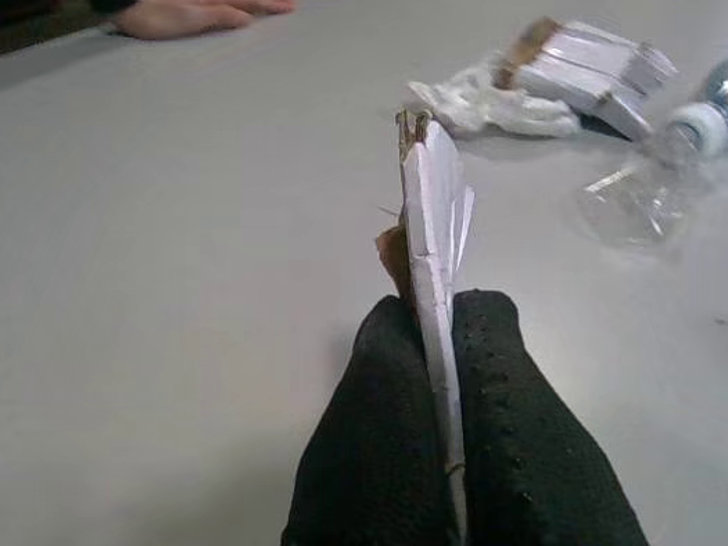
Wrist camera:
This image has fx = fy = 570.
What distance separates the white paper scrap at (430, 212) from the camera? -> 8.2 centimeters
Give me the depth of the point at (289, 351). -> 21.9 centimeters
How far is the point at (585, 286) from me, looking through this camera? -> 23.8 centimeters
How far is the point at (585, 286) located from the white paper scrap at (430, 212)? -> 17.8 centimeters
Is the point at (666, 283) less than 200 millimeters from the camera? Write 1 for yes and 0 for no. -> 0
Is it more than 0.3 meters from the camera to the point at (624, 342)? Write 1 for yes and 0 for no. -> 0
